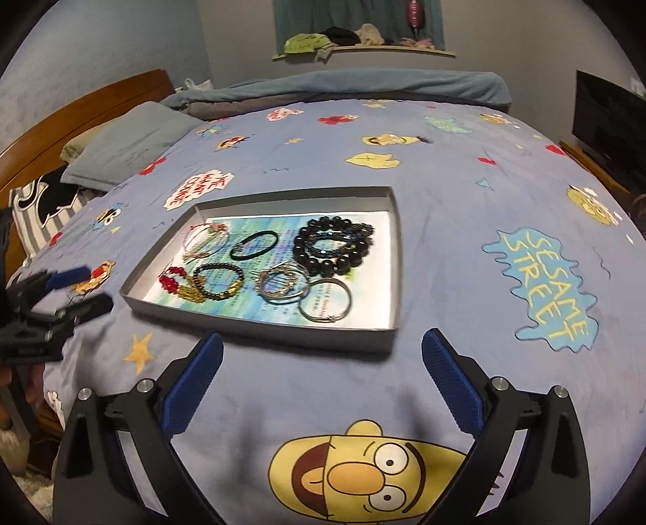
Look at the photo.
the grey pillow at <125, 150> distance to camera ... 69.8 centimetres
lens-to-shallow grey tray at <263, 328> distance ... 16.9 centimetres
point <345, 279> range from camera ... 22.8 centimetres
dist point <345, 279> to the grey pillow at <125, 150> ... 105.1 centimetres
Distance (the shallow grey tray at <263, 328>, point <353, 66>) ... 233.2 centimetres
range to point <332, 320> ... 19.5 centimetres
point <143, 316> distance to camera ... 23.5 centimetres
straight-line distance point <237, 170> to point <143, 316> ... 37.2 centimetres
